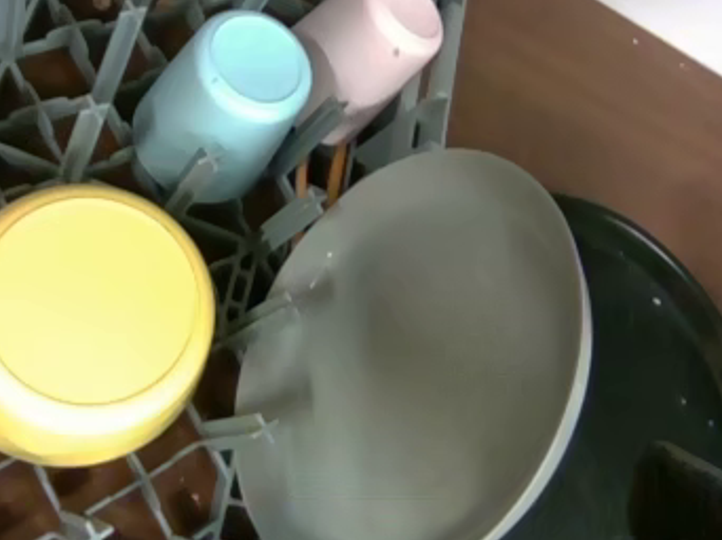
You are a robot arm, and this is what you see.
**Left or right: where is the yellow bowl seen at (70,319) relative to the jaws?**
Left for the yellow bowl seen at (70,319).

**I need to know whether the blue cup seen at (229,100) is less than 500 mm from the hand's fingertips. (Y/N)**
Y

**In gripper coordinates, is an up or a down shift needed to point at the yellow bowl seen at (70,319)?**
Shift down.

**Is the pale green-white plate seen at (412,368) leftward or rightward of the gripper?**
My answer: right.

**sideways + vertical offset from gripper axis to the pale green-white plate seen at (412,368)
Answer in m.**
You'd move 0.050 m right and 0.105 m down.

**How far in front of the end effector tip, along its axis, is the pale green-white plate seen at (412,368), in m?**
Something like 0.168 m.

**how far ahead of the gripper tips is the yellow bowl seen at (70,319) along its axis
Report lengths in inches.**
Roughly 5.7 in.

